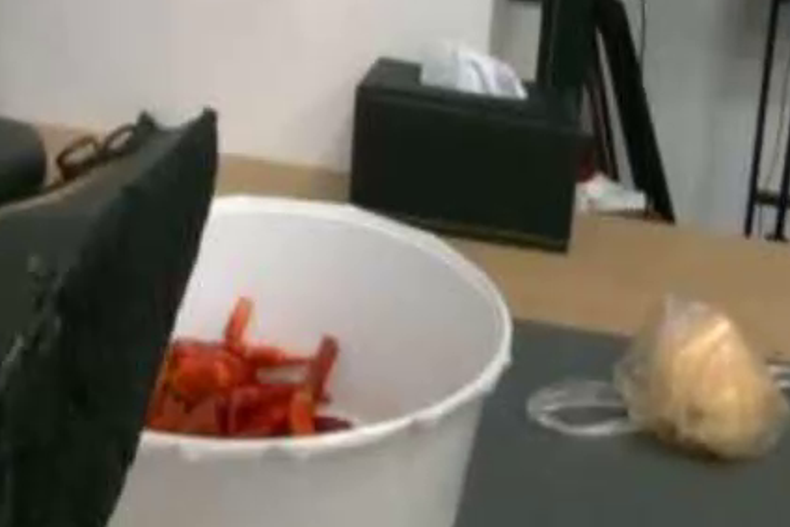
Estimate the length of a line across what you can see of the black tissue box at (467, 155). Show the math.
Actual size ≈ 19.4 cm
Edge pixels: (354, 132), (576, 178)
Size in the image = sqrt((576 - 354)^2 + (178 - 132)^2) = 227 px
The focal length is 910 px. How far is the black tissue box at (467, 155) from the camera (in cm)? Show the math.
Depth = focal length * actual size / size in the image = 910 * 19.4 / 227 = 77.8 cm
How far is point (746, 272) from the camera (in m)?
0.817
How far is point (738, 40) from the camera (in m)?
3.093
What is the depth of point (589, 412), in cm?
56.7
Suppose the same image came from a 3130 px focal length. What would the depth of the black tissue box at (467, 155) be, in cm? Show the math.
Depth = focal length * actual size / size in the image = 3130 * 19.4 / 227 = 267.5 cm
